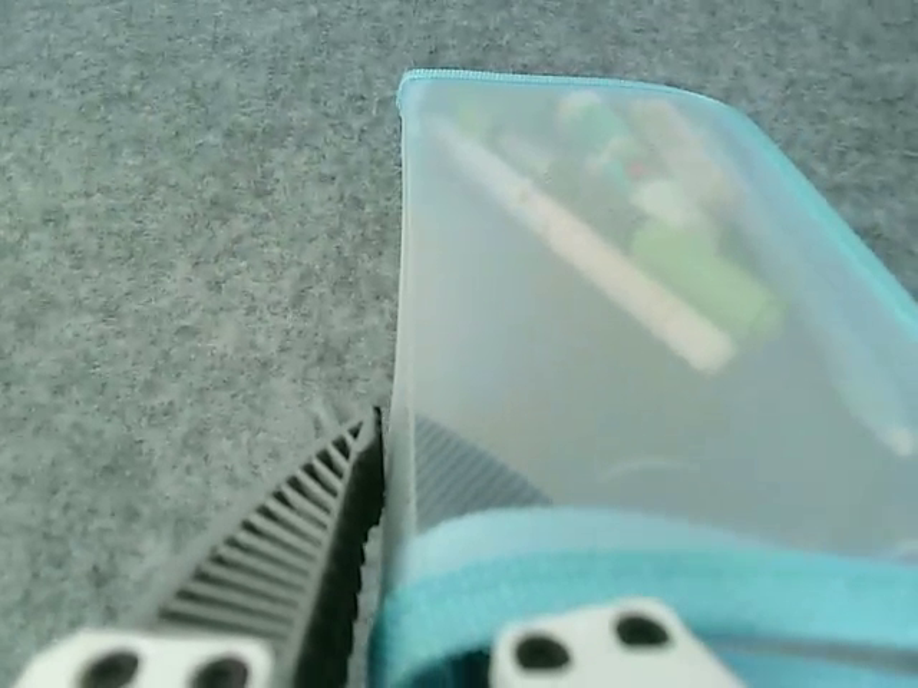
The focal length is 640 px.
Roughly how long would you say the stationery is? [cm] 10.9 cm
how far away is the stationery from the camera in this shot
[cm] 18.3 cm
